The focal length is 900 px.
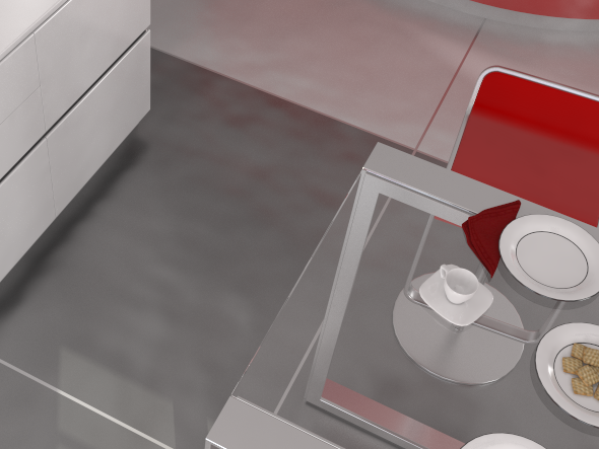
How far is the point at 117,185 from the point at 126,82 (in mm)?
380

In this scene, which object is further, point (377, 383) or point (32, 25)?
point (32, 25)

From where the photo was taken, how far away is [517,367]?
1652 mm

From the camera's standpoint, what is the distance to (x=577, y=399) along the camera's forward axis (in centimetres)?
162

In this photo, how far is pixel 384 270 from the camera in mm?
1756

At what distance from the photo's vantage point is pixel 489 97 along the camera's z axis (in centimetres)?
246

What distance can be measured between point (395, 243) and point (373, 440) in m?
0.43

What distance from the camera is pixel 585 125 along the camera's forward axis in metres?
2.43

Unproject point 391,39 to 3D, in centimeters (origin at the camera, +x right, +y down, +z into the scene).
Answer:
(39, -79, 384)

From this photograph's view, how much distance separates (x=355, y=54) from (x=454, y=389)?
2364mm

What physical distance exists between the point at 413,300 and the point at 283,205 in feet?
4.88

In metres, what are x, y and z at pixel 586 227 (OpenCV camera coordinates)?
(0.59, 0.00, 1.89)

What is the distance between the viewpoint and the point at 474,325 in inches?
66.9

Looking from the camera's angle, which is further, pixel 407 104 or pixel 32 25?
pixel 407 104

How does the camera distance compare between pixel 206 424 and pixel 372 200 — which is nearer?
pixel 372 200

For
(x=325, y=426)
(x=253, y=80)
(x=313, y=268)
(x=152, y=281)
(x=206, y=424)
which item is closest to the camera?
(x=325, y=426)

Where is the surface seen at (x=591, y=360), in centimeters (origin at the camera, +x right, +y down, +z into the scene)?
(52, 24, 167)

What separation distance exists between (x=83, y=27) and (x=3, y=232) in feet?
2.11

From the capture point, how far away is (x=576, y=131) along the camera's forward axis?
95.9 inches

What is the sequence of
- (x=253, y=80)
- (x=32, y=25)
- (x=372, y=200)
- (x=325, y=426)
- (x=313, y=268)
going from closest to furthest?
(x=325, y=426)
(x=313, y=268)
(x=372, y=200)
(x=32, y=25)
(x=253, y=80)

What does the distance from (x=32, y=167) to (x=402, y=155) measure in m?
1.19

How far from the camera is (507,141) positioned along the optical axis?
2.42 meters

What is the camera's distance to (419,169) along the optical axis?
1943mm
